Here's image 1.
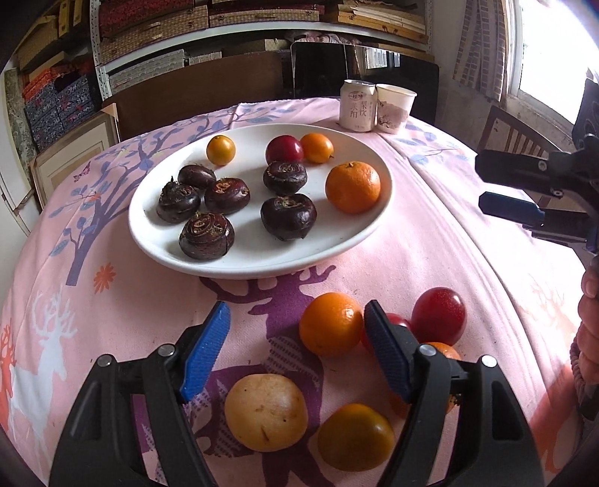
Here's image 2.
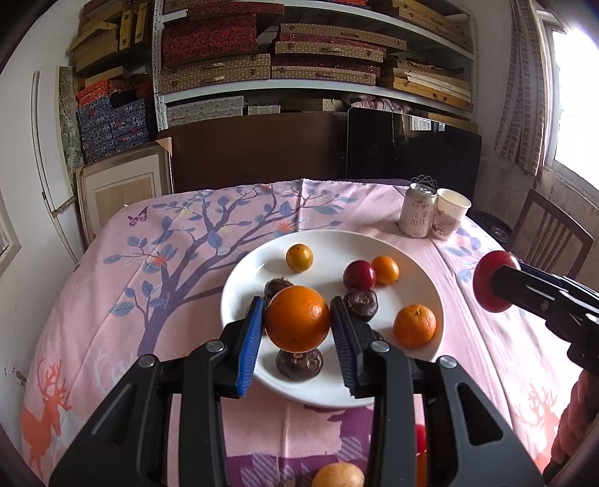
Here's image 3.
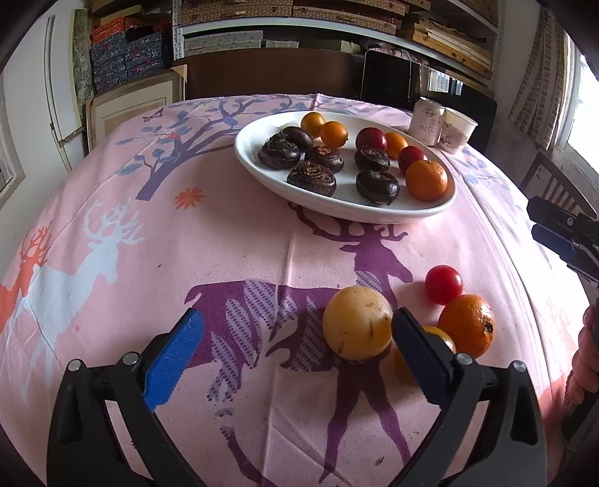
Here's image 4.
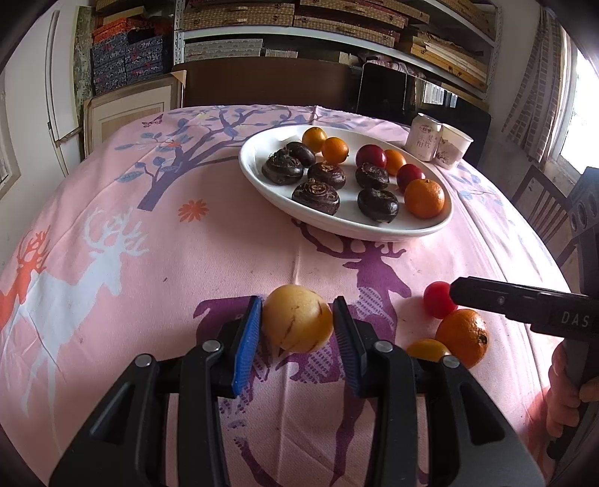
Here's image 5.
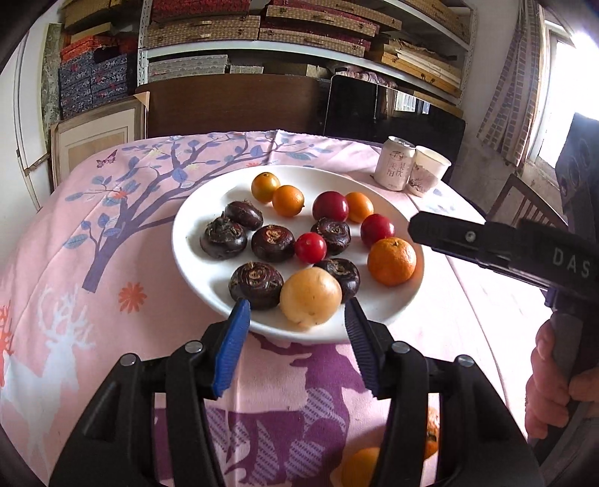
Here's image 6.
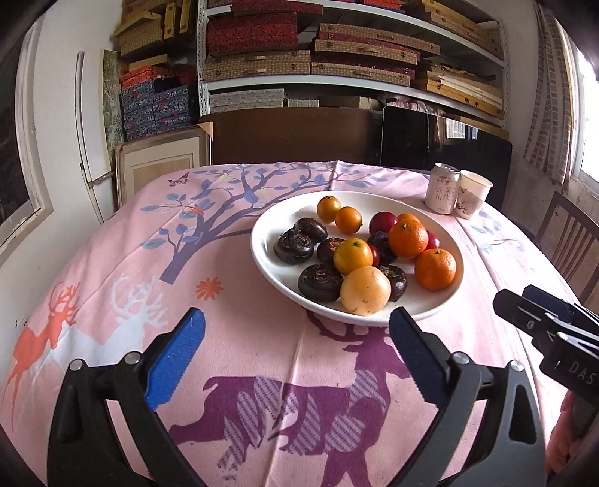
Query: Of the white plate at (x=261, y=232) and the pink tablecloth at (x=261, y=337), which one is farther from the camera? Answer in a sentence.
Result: Out of the pink tablecloth at (x=261, y=337) and the white plate at (x=261, y=232), the one further from the camera is the white plate.
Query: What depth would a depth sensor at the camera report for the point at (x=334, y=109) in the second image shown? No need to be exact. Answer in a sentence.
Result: The camera is separated from the point at (x=334, y=109) in the second image shown by 105 centimetres.
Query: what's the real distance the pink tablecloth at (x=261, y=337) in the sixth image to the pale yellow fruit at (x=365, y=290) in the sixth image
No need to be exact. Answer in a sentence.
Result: The actual distance between the pink tablecloth at (x=261, y=337) in the sixth image and the pale yellow fruit at (x=365, y=290) in the sixth image is close to 10 centimetres.
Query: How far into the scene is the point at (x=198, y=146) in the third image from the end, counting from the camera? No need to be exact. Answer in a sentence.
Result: From where the picture was taken, the point at (x=198, y=146) in the third image from the end is about 31 centimetres away.
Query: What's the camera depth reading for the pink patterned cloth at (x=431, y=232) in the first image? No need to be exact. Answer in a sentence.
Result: Measured from the camera, the pink patterned cloth at (x=431, y=232) in the first image is 19 centimetres away.
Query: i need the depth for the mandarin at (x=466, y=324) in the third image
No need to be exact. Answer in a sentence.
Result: Seen from the camera, the mandarin at (x=466, y=324) in the third image lies at a depth of 11 centimetres.
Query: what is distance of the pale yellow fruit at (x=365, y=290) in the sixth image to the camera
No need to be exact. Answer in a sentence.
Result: Seen from the camera, the pale yellow fruit at (x=365, y=290) in the sixth image lies at a depth of 17 centimetres.
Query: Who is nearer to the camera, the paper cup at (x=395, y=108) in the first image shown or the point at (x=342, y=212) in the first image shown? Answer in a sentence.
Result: Of the paper cup at (x=395, y=108) in the first image shown and the point at (x=342, y=212) in the first image shown, nearest the camera position is the point at (x=342, y=212) in the first image shown.
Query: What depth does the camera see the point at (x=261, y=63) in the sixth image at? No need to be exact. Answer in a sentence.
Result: The point at (x=261, y=63) in the sixth image has a depth from the camera of 84 centimetres.
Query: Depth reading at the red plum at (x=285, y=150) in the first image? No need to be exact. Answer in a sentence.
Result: The distance from the camera to the red plum at (x=285, y=150) in the first image is 22 centimetres.
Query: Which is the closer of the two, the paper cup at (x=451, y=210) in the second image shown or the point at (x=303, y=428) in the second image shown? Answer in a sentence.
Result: Of the paper cup at (x=451, y=210) in the second image shown and the point at (x=303, y=428) in the second image shown, the one in front from the camera's view is the point at (x=303, y=428) in the second image shown.
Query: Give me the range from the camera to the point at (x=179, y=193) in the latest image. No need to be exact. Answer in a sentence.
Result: Along the camera's viewing axis, the point at (x=179, y=193) in the latest image is 45 centimetres out.
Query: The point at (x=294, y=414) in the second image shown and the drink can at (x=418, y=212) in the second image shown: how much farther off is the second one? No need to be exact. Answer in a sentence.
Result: Depth-wise, the drink can at (x=418, y=212) in the second image shown exceeds the point at (x=294, y=414) in the second image shown by 20 centimetres.
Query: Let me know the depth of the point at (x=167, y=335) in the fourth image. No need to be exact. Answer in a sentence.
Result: The photo places the point at (x=167, y=335) in the fourth image at a depth of 12 centimetres.
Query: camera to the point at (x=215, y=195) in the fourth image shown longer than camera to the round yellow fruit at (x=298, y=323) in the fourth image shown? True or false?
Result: True.
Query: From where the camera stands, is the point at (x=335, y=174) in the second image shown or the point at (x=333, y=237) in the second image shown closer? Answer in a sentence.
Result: When the point at (x=335, y=174) in the second image shown and the point at (x=333, y=237) in the second image shown are compared by distance to the camera, the closer is the point at (x=333, y=237) in the second image shown.
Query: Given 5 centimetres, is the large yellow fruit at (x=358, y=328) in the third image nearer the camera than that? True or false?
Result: False.
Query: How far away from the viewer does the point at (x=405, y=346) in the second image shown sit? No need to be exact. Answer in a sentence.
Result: The camera depth at the point at (x=405, y=346) in the second image shown is 21 centimetres.
